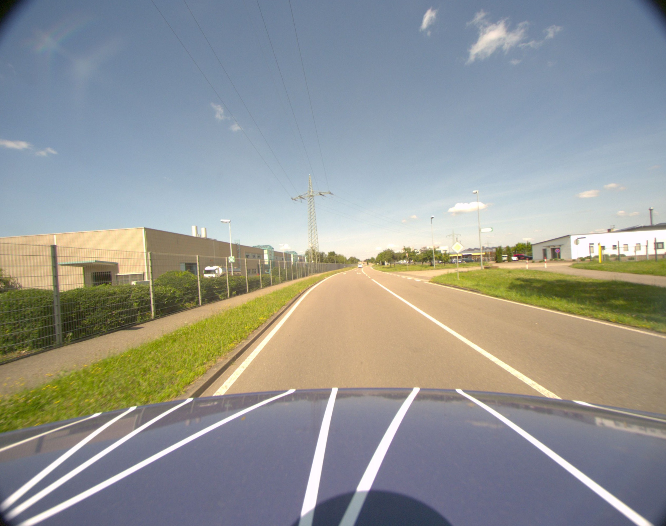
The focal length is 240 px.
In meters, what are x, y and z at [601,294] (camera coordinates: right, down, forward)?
(10.56, 1.23, 9.37)

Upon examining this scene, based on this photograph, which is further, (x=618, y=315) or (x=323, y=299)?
(x=323, y=299)

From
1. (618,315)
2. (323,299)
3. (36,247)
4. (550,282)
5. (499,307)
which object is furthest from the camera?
(36,247)

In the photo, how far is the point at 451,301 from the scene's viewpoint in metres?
9.87

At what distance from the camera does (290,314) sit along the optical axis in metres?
8.41

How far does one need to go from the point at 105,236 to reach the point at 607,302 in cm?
5674

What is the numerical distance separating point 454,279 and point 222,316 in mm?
16070

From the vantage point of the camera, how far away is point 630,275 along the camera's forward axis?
14495 mm

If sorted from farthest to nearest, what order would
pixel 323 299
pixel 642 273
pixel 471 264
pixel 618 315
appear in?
1. pixel 471 264
2. pixel 642 273
3. pixel 323 299
4. pixel 618 315

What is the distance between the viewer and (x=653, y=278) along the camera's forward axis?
41.6ft

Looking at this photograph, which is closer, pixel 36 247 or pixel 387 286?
pixel 387 286

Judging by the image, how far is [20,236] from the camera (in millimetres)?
41008

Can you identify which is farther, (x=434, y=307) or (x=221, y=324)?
(x=434, y=307)

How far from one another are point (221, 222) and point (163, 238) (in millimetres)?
25585

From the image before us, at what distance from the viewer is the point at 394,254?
6537 cm

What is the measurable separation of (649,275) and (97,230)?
62.7 m

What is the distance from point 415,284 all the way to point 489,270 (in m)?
9.66

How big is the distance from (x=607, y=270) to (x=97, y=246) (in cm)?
6246

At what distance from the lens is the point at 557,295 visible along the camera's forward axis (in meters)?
10.4

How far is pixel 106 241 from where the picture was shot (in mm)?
39940

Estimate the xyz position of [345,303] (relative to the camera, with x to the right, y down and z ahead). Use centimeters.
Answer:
(56, 175, 1036)

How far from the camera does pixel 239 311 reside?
820cm

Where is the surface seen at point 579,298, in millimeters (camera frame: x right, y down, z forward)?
(9653, 1402, 9293)
